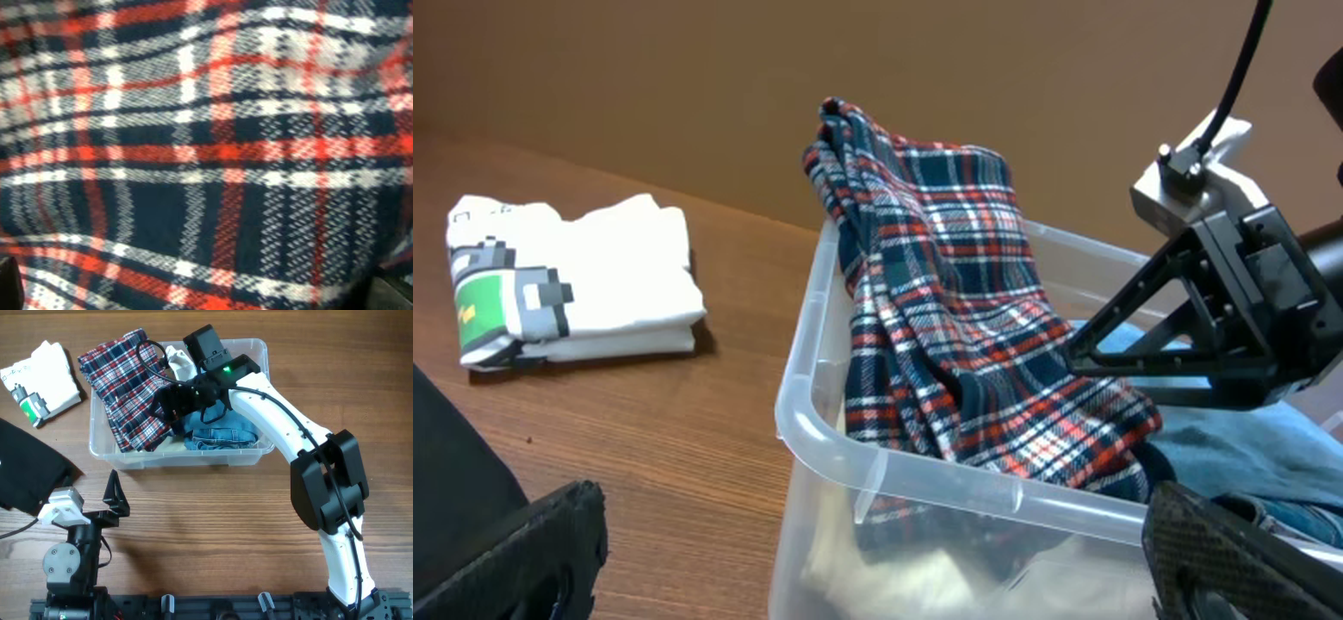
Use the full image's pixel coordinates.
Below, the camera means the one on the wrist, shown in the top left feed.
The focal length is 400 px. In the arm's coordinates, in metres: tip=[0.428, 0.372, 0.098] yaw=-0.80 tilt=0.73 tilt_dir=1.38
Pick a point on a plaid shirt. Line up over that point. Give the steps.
Plaid shirt: pixel (186, 96)
Spot straight below the gripper: (192, 279)
Gap right in the image ≈ 0.000 m
Gap up in the image ≈ 0.043 m
Image right, in the arm's axes = (cos(yaw), sin(yaw)) = (cos(-0.80), sin(-0.80)) = (0.697, -0.717)
Image up, in the arm's axes = (-sin(yaw), cos(yaw)) = (0.717, 0.697)
Move = gap right × image right + gap up × image up = 0.000 × (0.697, -0.717) + 0.043 × (0.717, 0.697) = (0.031, 0.030) m
Goal = tip + move = (0.428, 0.372) + (0.031, 0.030) = (0.459, 0.402) m
Distance to move = √(0.031² + 0.030²) = 0.043 m
Already lined up (within 0.02 m)? 0.043 ≥ 0.02, so no
